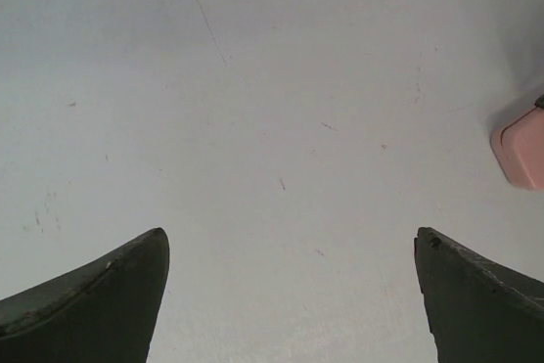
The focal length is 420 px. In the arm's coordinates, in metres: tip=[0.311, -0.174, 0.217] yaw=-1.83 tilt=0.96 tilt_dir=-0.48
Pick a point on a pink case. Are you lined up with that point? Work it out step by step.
Pink case: at (542, 145)
Spot straight below the gripper: (216, 218)
Gap right in the image ~ 0.317 m
Gap up in the image ~ 0.070 m
Image right, in the arm's axes = (cos(yaw), sin(yaw)) = (cos(-1.83), sin(-1.83)) = (-0.256, -0.967)
Image up, in the arm's axes = (-sin(yaw), cos(yaw)) = (0.967, -0.256)
Move = gap right * image right + gap up * image up = 0.317 * (-0.256, -0.967) + 0.070 * (0.967, -0.256) = (-0.013, -0.324) m
Target = tip + move = (0.311, -0.174) + (-0.013, -0.324) = (0.298, -0.498) m
Length of the move = sqrt((-0.013)**2 + (-0.324)**2) = 0.324 m
Lined up (within 0.02 m)? 0.324 >= 0.02, so no
